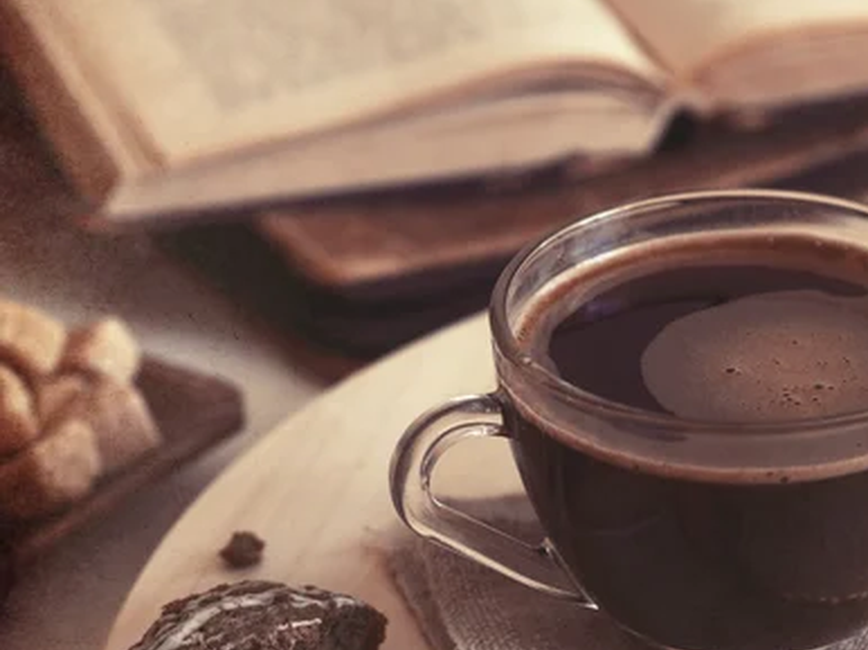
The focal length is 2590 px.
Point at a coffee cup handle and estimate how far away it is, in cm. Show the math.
Position in the image: (457, 520)
Endpoints: (414, 421), (583, 606)
Size in pixels = sqrt((583 - 414)^2 + (606 - 421)^2) = 251 px
Physical size: about 4.4 cm
Depth = focal length * physical size / size in pixels = 2590 * 4.4 / 251 = 45.4 cm
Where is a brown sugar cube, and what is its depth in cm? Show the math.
Position in the image: (118, 423)
Endpoints: (95, 383), (138, 457)
Size in pixels = sqrt((138 - 95)^2 + (457 - 383)^2) = 86 px
Physical size: about 1.8 cm
Depth = focal length * physical size / size in pixels = 2590 * 1.8 / 86 = 54.2 cm
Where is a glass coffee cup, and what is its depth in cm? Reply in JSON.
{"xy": [725, 417], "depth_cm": 43.2}
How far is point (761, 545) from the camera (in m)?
0.425
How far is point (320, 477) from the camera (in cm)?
50.9
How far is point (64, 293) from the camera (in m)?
0.625
